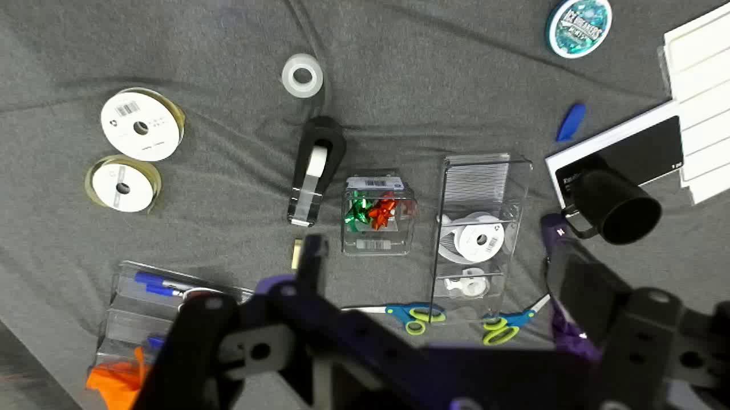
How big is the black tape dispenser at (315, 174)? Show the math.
Actual size ≈ 16.3 cm
Edge pixels: (304, 226), (329, 117)
Size in pixels = √((329 - 304)² + (226 - 117)²) = 112 px
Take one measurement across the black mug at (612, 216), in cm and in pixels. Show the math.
Actual size ≈ 9.7 cm
Edge pixels: (607, 241), (622, 176)
Size in pixels = √((622 - 607)² + (241 - 176)²) = 67 px
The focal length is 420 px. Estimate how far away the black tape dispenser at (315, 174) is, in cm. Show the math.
Depth = focal length × actual size / size in pixels = 420 × 16.3 / 112 = 61.1 cm
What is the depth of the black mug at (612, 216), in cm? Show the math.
Depth = focal length × actual size / size in pixels = 420 × 9.7 / 67 = 60.8 cm
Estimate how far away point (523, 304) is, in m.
0.839
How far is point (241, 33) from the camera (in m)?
0.529
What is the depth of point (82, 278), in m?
0.728
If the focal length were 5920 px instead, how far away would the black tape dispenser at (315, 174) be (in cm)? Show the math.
Depth = focal length × actual size / size in pixels = 5920 × 16.3 / 112 = 861.6 cm
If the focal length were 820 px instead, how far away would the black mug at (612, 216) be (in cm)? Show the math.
Depth = focal length × actual size / size in pixels = 820 × 9.7 / 67 = 118.7 cm
